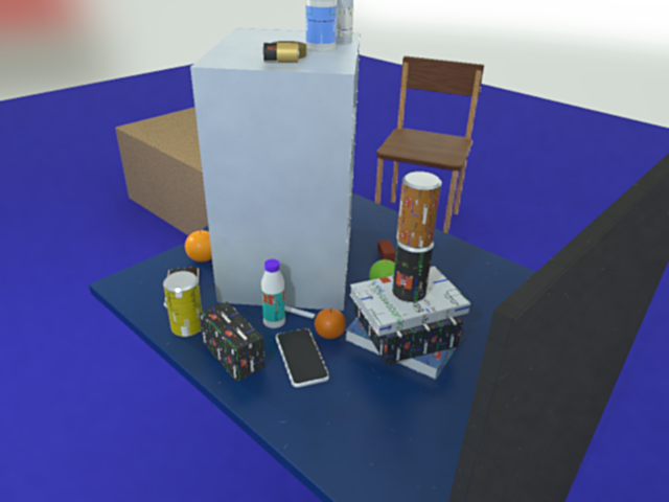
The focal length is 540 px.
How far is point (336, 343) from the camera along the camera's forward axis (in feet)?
3.616

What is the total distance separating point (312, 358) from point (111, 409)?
117.2cm

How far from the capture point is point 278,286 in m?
1.086

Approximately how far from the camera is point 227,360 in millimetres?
1008

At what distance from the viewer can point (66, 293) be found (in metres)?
2.443

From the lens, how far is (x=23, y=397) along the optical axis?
1.929m

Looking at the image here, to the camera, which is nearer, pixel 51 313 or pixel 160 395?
pixel 160 395

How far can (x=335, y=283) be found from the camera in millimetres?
1155

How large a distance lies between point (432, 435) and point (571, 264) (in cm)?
50.4

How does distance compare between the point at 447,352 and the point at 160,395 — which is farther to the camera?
the point at 160,395

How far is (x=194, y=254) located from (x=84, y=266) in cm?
159.4

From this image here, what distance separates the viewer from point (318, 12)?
1.013 m

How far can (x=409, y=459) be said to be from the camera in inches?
34.46

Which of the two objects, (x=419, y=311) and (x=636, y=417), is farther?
(x=636, y=417)

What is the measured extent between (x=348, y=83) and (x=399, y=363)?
533mm

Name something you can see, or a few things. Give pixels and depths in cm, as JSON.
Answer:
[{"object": "can", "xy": [183, 303], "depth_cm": 105.8}, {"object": "phone", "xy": [302, 358], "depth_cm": 105.2}, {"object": "book", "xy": [405, 313], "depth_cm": 100.5}]

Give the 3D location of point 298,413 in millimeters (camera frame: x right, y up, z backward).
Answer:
(-63, -285, -948)

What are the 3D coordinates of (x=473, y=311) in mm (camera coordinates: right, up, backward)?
(308, -134, -1203)
